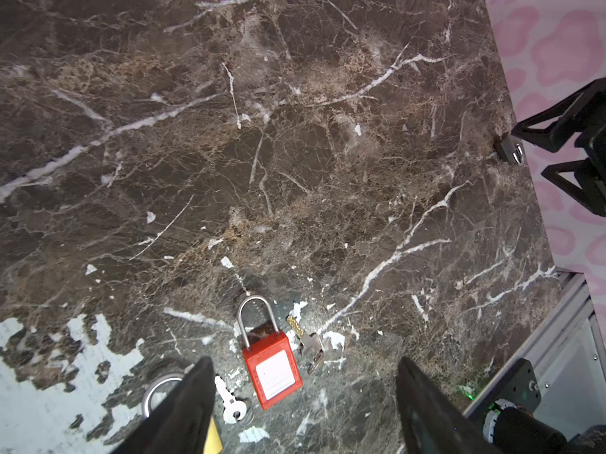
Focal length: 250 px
If the gripper had to move its fingertip point to the red padlock, what x, y, z displacement in m along the camera axes (x right, y up, z forward) would that be?
(-0.028, -0.052, 0.120)
Estimate the small key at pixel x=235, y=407's position minus the fingertip point, component-wise along the camera axes x right, y up, z forward, in m.
(-0.057, -0.096, 0.126)
